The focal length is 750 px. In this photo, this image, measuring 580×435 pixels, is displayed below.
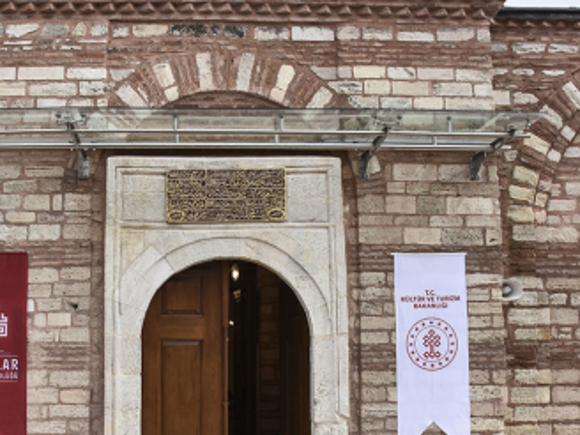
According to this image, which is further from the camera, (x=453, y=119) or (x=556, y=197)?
(x=556, y=197)

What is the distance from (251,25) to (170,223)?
1.79 meters

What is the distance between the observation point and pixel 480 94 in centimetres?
645

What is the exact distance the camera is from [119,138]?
18.7 ft

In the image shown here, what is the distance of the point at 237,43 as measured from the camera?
619 centimetres

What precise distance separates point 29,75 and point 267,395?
5077 mm

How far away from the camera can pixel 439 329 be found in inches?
240

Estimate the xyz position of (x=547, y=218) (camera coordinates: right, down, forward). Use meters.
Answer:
(2.27, 0.02, 7.09)

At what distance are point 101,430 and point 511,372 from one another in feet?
11.7

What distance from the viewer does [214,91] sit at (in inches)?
240

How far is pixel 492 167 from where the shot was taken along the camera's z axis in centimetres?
639

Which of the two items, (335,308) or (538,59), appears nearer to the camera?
(335,308)

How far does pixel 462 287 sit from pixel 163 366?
2.47 metres

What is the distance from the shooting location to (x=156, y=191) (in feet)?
19.1

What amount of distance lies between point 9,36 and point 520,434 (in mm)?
5449

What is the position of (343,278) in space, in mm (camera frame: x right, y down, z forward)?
(412, 480, 5983)

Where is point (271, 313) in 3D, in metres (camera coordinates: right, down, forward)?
(-0.24, 1.19, 9.32)

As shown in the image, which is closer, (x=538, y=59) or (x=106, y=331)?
(x=106, y=331)

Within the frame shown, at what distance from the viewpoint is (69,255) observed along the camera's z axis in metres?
5.72

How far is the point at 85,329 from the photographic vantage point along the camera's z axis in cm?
565

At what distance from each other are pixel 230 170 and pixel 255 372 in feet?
13.8
